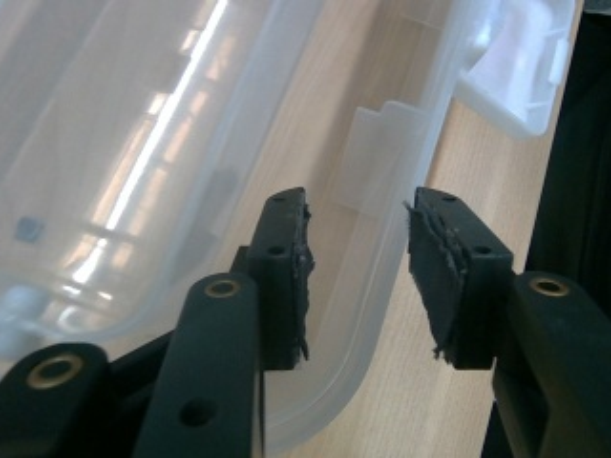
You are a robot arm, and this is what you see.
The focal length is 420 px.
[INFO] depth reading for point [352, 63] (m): 0.23
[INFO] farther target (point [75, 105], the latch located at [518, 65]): point [75, 105]
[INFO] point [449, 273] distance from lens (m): 0.08
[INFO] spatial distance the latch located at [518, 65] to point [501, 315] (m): 0.12
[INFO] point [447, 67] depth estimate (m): 0.12
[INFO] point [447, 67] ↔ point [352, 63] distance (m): 0.12
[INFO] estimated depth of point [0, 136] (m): 0.22
